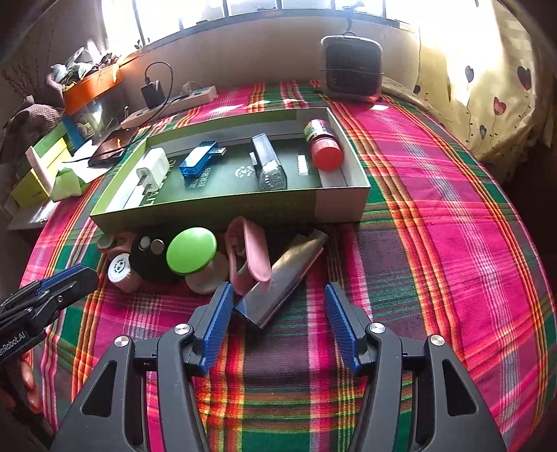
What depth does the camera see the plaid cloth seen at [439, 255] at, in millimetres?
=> roughly 130 mm
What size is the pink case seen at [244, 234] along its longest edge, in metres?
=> roughly 0.045 m
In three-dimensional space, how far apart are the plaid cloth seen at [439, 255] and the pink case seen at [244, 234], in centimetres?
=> roughly 14.7 cm
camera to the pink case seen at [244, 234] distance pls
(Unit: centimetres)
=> roughly 13.0 cm
